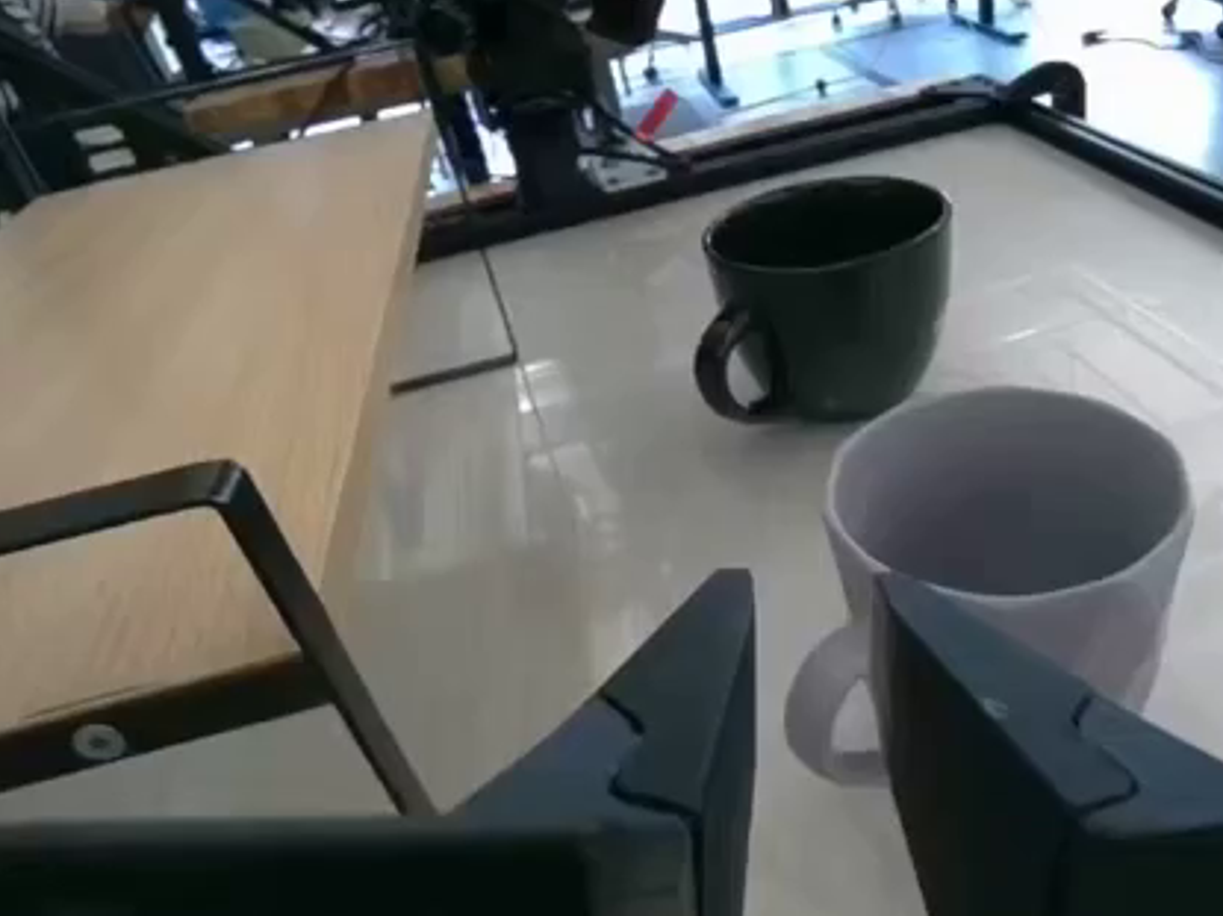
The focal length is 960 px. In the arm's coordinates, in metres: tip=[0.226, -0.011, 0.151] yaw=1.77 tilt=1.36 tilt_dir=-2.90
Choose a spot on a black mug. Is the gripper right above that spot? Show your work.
Black mug: pixel (832, 293)
Where the gripper would land: below the image
Error right in the image ≈ 0.010 m
Error up in the image ≈ 0.282 m
Image right, in the arm's axes = (cos(yaw), sin(yaw)) = (cos(1.77), sin(1.77)) = (-0.198, 0.980)
Image up, in the arm's axes = (-sin(yaw), cos(yaw)) = (-0.980, -0.198)
Move = error right × image right + error up × image up = 0.010 × (-0.198, 0.980) + 0.282 × (-0.980, -0.198) = (-0.278, -0.046) m
New position = tip + move = (0.226, -0.011) + (-0.278, -0.046) = (-0.052, -0.057) m
Distance to move = √((-0.278)² + (-0.046)²) = 0.282 m
Lined up (within 0.02 m)? 0.282 ≥ 0.02, so no
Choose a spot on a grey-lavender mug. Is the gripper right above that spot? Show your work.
Grey-lavender mug: pixel (1012, 558)
Where the gripper would land: below the image
Error right in the image ≈ 0.051 m
Error up in the image ≈ 0.148 m
Image right, in the arm's axes = (cos(yaw), sin(yaw)) = (cos(1.77), sin(1.77)) = (-0.198, 0.980)
Image up, in the arm's axes = (-sin(yaw), cos(yaw)) = (-0.980, -0.198)
Move = error right × image right + error up × image up = 0.051 × (-0.198, 0.980) + 0.148 × (-0.980, -0.198) = (-0.155, 0.021) m
New position = tip + move = (0.226, -0.011) + (-0.155, 0.021) = (0.071, 0.010) m
Distance to move = √((-0.155)² + 0.021²) = 0.156 m
Lined up (within 0.02 m)? 0.156 ≥ 0.02, so no
